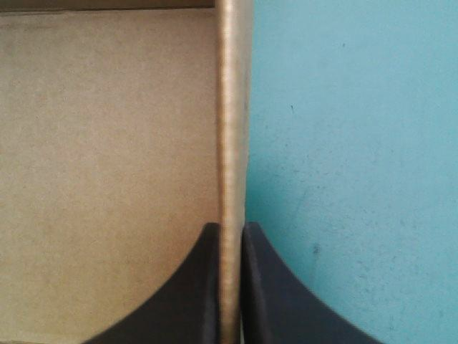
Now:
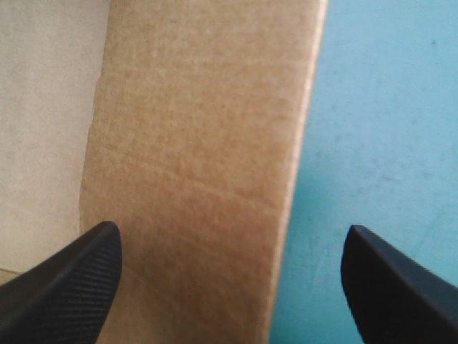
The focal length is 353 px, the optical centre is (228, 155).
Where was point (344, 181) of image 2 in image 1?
[253, 178]
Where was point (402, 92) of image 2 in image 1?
[278, 131]
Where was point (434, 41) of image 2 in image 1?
[292, 106]
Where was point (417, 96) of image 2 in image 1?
[286, 132]
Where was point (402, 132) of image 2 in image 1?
[280, 151]
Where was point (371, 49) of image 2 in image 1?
[261, 113]
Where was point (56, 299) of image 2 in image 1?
on the gripper
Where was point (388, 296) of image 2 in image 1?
on the gripper
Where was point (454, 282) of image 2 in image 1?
[318, 230]
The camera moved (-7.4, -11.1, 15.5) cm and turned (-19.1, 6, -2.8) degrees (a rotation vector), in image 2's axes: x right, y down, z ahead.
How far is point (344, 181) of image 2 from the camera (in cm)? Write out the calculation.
In image 1: (253, 178)
Lens distortion: small
With the camera's turn undone = (253, 178) rotated by (19.1, -6, 2.8) degrees = (218, 58)
Shift in x = 218 − 344 = -126 px
Pixels from centre = 218 − 228 = -10 px
Depth = (focal length × move right − pixels from centre × move ahead) ÷ shift = (353 × (-7.4) − (-10) × 15.5) ÷ (-126) = (-2612.2 − (-155)) ÷ (-126) = -2457.2 ÷ (-126) = 19.5 cm
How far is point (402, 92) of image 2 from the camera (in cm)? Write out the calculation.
In image 1: (278, 131)
Lens distortion: small
With the camera's turn undone = (278, 131) rotated by (19.1, -6, 2.8) degrees = (247, 8)
Shift in x = 247 − 402 = -155 px
Pixels from centre = 247 − 228 = 19 px
Depth = (focal length × move right − pixels from centre × move ahead) ÷ shift = (353 × (-7.4) − 19 × 15.5) ÷ (-155) = (-2612.2 − 294.5) ÷ (-155) = -2906.7 ÷ (-155) = 18.8 cm
